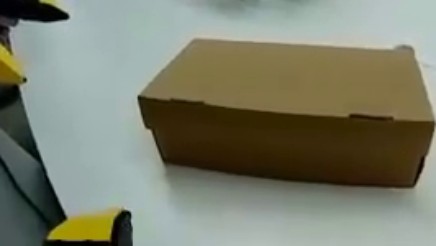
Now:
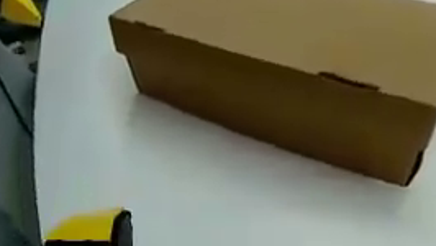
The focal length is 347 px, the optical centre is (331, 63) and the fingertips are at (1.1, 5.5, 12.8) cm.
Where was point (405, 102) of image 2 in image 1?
[410, 123]
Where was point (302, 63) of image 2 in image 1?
[327, 110]
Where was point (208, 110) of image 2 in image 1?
[240, 165]
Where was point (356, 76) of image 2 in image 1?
[374, 112]
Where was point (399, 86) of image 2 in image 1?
[401, 113]
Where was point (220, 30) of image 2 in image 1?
[241, 95]
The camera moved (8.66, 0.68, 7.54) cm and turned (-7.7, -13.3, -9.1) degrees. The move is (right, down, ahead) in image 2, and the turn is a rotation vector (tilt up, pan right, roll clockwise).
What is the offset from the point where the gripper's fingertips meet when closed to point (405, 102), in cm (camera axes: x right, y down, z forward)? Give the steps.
In image 1: (410, 123)
Lens distortion: small
With the camera's turn undone = (410, 123) rotated by (7.7, 13.3, 9.1) degrees = (491, 98)
Disparity in x = 491 - 405 = 86 px
Pixels from centre = 491 - 331 = 160 px
Depth = (focal length × move right - pixels from centre × move ahead) / disparity = (347 × 8.66 - 160 × 7.54) / 86 = (3005.02 - 1206.4) / 86 = 1798.62 / 86 = 20.9 cm
Right of the camera ≈ 4.6 cm
Down from the camera ≈ 2.4 cm
From the fingertips = (right, down, depth) - fingertips = (4.6, 2.4, 20.9) - (1.1, 5.5, 12.8) = (3.5, -3.1, 8.1) cm
Between the fingers? no
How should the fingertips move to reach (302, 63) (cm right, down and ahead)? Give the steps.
In image 1: (327, 110)
Lens distortion: small
With the camera's turn undone = (327, 110) rotated by (7.7, 13.3, 9.1) degrees = (404, 69)
Disparity in x = 404 - 302 = 102 px
Pixels from centre = 404 - 331 = 73 px
Depth = (focal length × move right - pixels from centre × move ahead) / disparity = (347 × 8.66 - 73 × 7.54) / 102 = (3005.02 - 550.42) / 102 = 2454.6 / 102 = 24.1 cm
Right of the camera = (x - centre x) × depth / focal length = (302 - 331) × 24.1 / 347 = -2.0 cm
Down from the camera = (y - centre y) × depth / focal length = (63 - 63) × 24.1 / 347 = 0.0 cm
From the fingertips = (right, down, depth) - fingertips = (-2.0, 0.0, 24.1) - (1.1, 5.5, 12.8) = (-3.1, -5.5, 11.3) cm
Between the fingers? no
